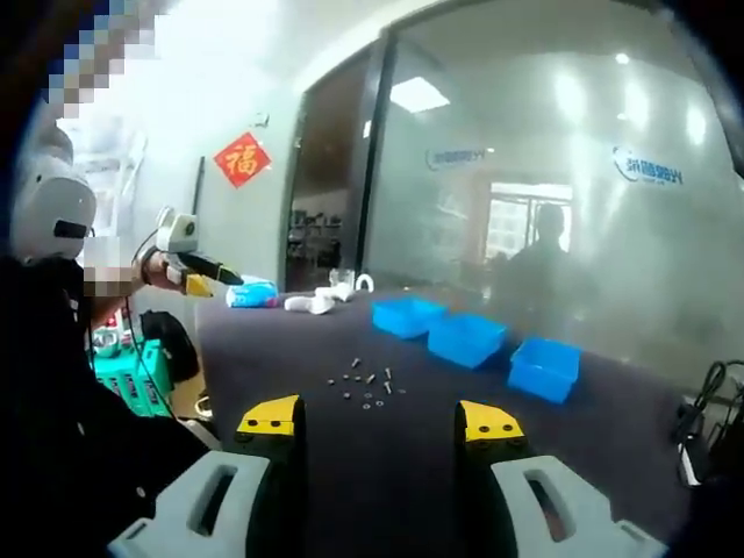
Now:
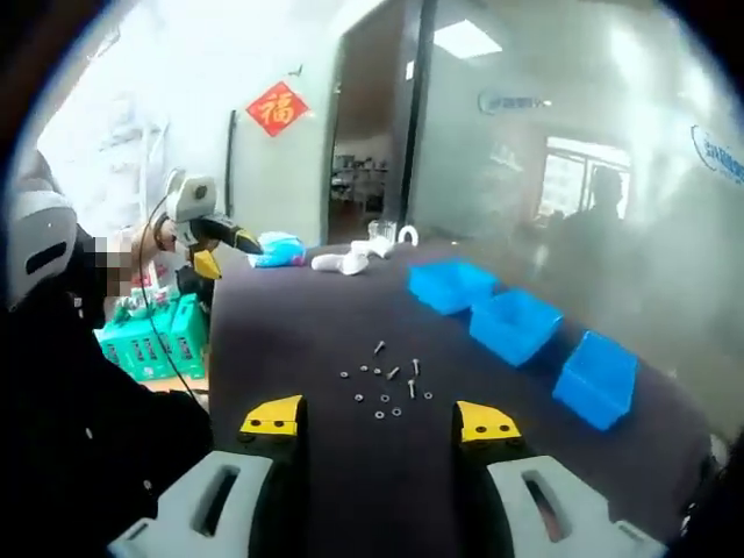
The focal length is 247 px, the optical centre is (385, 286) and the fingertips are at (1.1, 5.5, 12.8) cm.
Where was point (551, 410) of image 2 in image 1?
[511, 396]
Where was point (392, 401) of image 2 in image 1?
[374, 397]
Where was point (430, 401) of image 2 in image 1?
[405, 395]
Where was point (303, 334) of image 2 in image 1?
[286, 358]
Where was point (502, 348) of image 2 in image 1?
[458, 356]
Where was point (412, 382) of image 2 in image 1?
[387, 383]
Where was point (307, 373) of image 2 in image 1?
[298, 383]
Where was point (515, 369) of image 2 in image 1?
[472, 370]
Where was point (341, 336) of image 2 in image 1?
[321, 357]
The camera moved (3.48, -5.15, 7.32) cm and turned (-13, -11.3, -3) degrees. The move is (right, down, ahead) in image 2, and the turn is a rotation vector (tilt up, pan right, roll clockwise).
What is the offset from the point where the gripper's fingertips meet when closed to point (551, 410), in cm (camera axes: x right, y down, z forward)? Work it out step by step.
Match in image 1: (511, 396)
Lens distortion: too large to triangulate
Depth by eye ≈ 23.5 cm
Right of the camera ≈ 21.5 cm
Down from the camera ≈ 16.2 cm
From the fingertips = (right, down, depth) - fingertips = (21.5, 16.2, 23.5) - (1.1, 5.5, 12.8) = (20.4, 10.7, 10.7) cm
Between the fingers? no
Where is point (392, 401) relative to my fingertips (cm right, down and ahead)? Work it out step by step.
Match in image 1: (374, 397)
Lens distortion: small
Corrected for the turn = (374, 397) rotated by (13, 11.3, 3) degrees = (418, 336)
Shift in y = 336 - 401 = -65 px
Pixels from centre = 336 - 286 = 50 px
Depth = (focal length × move down - pixels from centre × move ahead) / shift = (247 × (-5.15) - 50 × 7.32) / (-65) = (-1272.05 - 366) / (-65) = -1638.05 / (-65) = 25.2 cm
Right of the camera ≈ 0.8 cm
Down from the camera ≈ 12.8 cm
From the fingertips = (right, down, depth) - fingertips = (0.8, 12.8, 25.2) - (1.1, 5.5, 12.8) = (-0.3, 7.3, 12.4) cm
Between the fingers? no
